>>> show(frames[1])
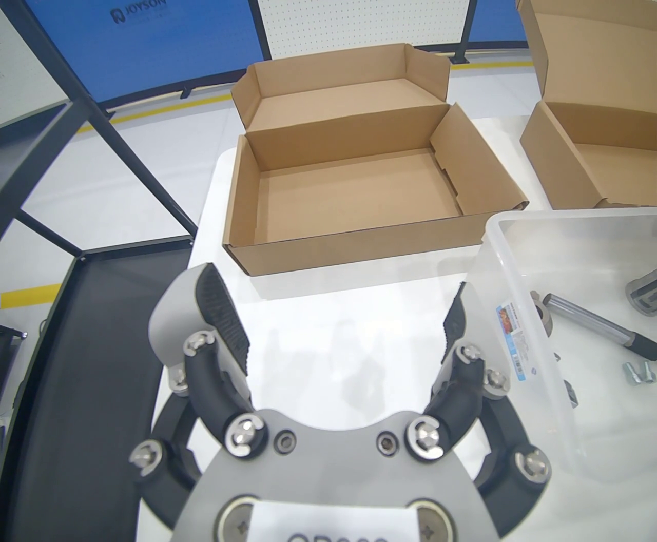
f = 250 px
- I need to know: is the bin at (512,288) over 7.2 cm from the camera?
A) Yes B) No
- A
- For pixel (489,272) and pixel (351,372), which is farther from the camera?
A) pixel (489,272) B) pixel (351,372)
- B
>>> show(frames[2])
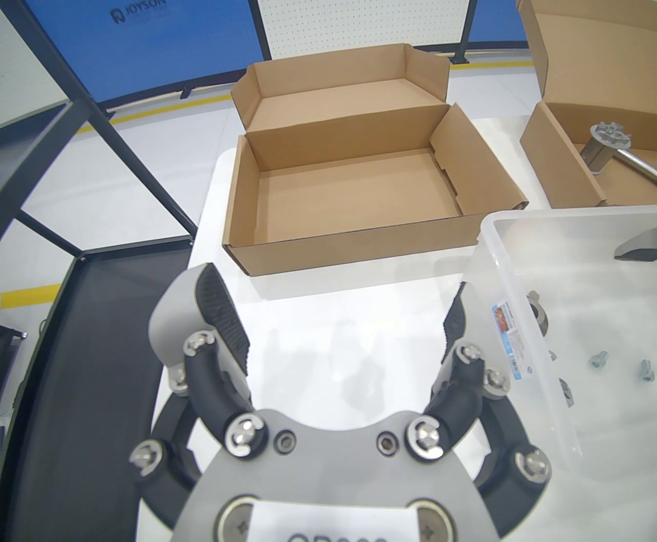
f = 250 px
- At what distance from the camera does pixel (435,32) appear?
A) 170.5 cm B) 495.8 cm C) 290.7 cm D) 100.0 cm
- D
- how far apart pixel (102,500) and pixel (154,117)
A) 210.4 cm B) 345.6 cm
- A
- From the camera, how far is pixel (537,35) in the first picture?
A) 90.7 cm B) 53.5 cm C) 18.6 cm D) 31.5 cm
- D
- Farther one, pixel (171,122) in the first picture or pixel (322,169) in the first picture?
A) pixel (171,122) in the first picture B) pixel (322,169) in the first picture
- A
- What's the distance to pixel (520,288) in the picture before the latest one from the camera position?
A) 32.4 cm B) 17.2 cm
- B
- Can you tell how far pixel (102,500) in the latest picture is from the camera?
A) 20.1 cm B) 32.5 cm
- B
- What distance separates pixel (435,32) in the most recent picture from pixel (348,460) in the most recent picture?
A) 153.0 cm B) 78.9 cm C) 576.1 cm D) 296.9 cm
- A
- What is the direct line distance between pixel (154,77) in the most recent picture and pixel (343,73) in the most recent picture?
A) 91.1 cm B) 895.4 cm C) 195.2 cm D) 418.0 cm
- C
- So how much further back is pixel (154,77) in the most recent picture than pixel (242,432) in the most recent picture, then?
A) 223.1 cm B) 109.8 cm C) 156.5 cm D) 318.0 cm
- C
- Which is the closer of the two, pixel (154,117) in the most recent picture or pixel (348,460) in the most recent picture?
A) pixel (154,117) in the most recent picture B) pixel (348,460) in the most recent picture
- B
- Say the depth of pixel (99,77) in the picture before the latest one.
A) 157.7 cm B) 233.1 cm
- A
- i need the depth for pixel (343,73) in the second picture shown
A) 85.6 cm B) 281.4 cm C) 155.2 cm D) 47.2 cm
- D
